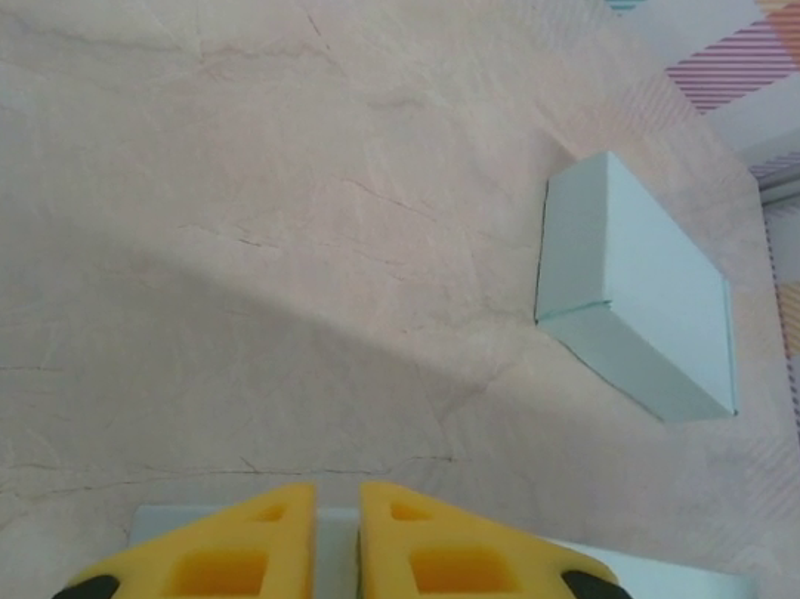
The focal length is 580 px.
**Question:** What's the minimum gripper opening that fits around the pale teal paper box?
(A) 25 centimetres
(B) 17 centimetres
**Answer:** B

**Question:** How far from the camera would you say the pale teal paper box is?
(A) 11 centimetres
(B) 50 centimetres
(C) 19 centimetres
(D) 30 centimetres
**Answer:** D

